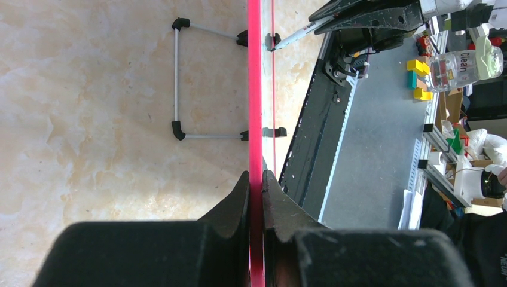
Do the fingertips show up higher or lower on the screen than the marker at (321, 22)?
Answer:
The fingertips are lower in the photo.
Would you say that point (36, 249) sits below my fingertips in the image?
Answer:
Yes.
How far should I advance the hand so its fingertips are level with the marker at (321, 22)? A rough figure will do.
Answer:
The marker at (321, 22) is 21 cm ahead.
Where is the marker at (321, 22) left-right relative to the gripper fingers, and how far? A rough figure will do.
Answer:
It's 7 cm right.
